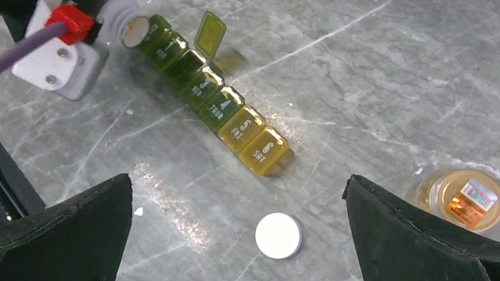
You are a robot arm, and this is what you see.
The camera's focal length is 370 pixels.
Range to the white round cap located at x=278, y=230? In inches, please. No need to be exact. About 13in from the camera.
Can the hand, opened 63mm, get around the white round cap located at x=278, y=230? yes
